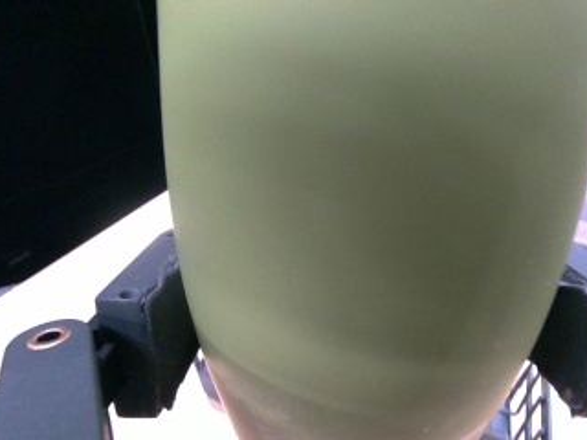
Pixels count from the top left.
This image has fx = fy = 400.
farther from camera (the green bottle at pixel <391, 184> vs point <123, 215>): point <123, 215>
